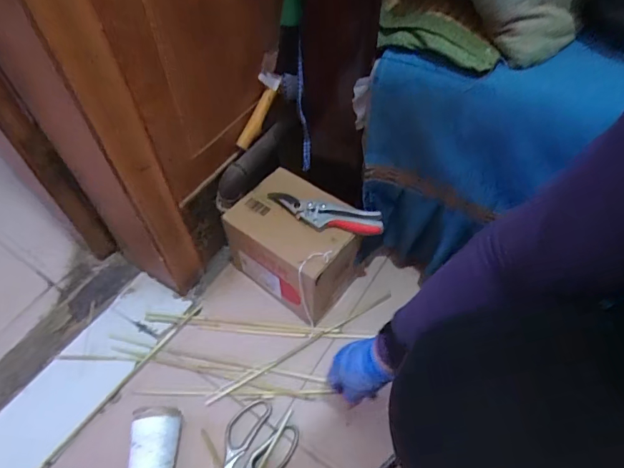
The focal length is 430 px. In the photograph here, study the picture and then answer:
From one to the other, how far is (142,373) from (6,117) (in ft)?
1.431

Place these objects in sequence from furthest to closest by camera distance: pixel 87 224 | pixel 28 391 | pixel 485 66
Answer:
pixel 87 224 > pixel 28 391 > pixel 485 66

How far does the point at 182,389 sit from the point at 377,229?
0.411m

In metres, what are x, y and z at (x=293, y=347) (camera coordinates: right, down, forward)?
(-0.033, 0.196, 0.733)

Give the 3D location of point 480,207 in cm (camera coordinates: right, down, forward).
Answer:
(23.6, -3.7, 60.4)

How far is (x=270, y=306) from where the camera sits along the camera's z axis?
30.92 inches

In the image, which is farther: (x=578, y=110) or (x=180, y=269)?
(x=180, y=269)

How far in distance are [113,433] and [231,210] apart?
1.288 ft

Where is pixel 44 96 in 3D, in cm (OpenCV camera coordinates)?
(-31.3, -16.0, 48.9)

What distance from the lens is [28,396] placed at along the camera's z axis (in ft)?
2.248

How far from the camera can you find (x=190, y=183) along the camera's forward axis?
2.375ft

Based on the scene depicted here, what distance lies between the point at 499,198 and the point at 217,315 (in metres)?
0.507

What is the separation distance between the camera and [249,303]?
0.796 m

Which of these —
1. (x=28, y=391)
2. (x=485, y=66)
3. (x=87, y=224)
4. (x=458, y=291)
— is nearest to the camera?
(x=458, y=291)

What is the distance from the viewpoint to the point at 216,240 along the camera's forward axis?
0.837 metres

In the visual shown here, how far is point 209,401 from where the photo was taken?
2.232 feet

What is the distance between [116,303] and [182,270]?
0.168m

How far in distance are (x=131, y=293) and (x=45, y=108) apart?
0.402 m

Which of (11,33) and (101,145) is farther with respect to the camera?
(101,145)

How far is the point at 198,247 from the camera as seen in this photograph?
78.5 centimetres

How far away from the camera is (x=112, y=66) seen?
486mm

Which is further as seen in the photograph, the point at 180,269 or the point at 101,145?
the point at 180,269

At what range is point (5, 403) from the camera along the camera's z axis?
0.691m
